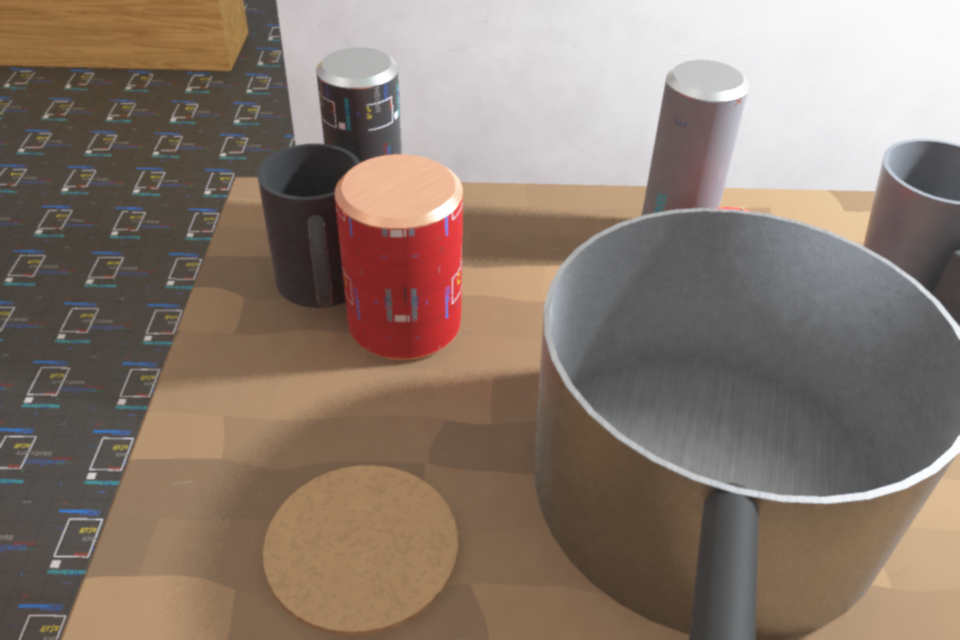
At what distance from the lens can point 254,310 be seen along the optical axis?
0.594m

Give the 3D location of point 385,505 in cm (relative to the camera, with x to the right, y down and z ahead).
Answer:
(-5.1, 9.9, 47.4)

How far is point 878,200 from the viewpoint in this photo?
1.918ft

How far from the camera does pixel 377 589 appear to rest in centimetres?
43.7

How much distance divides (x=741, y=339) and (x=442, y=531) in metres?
0.222

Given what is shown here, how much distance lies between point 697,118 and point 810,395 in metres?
0.187

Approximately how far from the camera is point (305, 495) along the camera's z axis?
0.478 m

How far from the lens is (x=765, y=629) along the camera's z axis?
1.368 feet

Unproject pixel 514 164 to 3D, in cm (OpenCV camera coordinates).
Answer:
(4.0, -18.1, 102.8)

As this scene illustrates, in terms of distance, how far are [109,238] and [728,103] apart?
1652 millimetres

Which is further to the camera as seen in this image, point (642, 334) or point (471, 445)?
point (642, 334)

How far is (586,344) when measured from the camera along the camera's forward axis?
0.521 m

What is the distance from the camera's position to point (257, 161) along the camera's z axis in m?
2.146

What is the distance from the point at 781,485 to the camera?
49.1 centimetres

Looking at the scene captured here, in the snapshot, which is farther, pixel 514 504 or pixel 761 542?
pixel 514 504

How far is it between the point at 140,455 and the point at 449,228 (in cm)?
21.7
